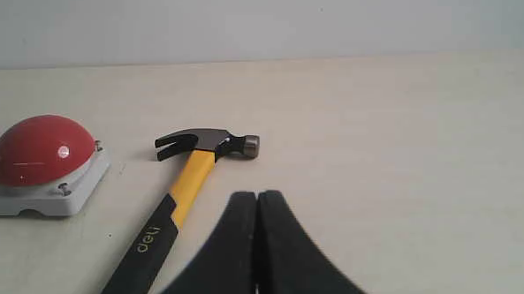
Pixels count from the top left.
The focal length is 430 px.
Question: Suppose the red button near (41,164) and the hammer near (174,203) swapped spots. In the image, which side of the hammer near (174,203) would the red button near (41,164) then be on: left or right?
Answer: right

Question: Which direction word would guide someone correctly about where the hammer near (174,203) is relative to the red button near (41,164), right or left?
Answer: right

